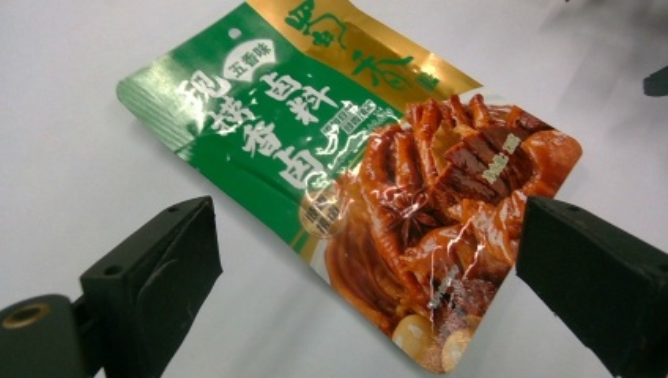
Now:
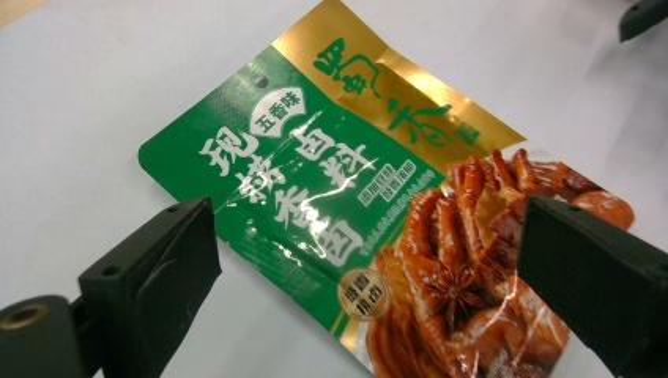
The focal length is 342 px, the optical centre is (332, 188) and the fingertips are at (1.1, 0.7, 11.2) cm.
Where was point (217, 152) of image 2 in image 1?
[192, 92]
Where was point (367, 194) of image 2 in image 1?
[329, 128]
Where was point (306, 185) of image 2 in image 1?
[273, 120]
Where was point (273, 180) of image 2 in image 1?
[243, 118]
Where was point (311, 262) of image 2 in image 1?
[273, 185]
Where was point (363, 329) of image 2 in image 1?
[321, 246]
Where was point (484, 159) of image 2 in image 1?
[442, 102]
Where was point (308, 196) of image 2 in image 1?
[274, 129]
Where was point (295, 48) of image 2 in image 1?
[267, 5]
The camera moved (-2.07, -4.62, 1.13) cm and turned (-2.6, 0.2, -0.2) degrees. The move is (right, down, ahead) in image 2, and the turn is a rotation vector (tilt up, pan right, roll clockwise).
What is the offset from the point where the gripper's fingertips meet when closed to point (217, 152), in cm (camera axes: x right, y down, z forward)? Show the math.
In image 1: (192, 92)
Lens distortion: small
With the camera's turn undone = (192, 92) rotated by (2.6, -0.2, 0.2) degrees = (189, 74)
Parallax in y = 74 - 152 = -78 px
Pixels from centre = 74 - 188 = -114 px
Depth = (focal length * move down - pixels from centre * move ahead) / parallax = (342 * (-4.62) - (-114) * 1.13) / (-78) = (-1580.04 - (-128.82)) / (-78) = -1451.22 / (-78) = 18.6 cm
Right of the camera = (x - centre x) * depth / focal length = (217 - 332) * 18.6 / 342 = -6.3 cm
Down from the camera = (y - centre y) * depth / focal length = (152 - 188) * 18.6 / 342 = -2.0 cm
From the fingertips = (right, down, depth) - fingertips = (-6.3, -2.0, 18.6) - (1.1, 0.7, 11.2) = (-7.4, -2.7, 7.4) cm
Between the fingers? no
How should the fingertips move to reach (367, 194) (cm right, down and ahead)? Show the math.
In image 1: (329, 128)
Lens distortion: small
With the camera's turn undone = (329, 128) rotated by (2.6, -0.2, 0.2) degrees = (328, 112)
Parallax in y = 112 - 194 = -82 px
Pixels from centre = 112 - 188 = -76 px
Depth = (focal length * move down - pixels from centre * move ahead) / parallax = (342 * (-4.62) - (-76) * 1.13) / (-82) = (-1580.04 - (-85.88)) / (-82) = -1494.16 / (-82) = 18.2 cm
Right of the camera = (x - centre x) * depth / focal length = (367 - 332) * 18.2 / 342 = 1.9 cm
Down from the camera = (y - centre y) * depth / focal length = (194 - 188) * 18.2 / 342 = 0.3 cm
From the fingertips = (right, down, depth) - fingertips = (1.9, 0.3, 18.2) - (1.1, 0.7, 11.2) = (0.8, -0.4, 7.0) cm
Between the fingers? no
